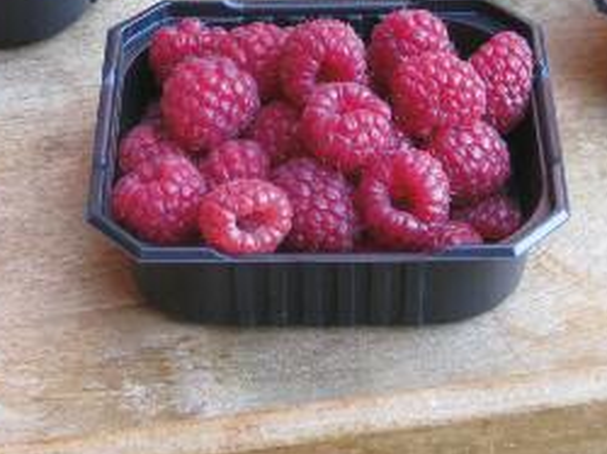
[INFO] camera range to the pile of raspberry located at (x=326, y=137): 70.1 cm.
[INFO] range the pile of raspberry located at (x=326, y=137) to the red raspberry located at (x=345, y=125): 0.6 cm.
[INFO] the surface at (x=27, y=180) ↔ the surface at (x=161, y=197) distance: 7.3 cm.
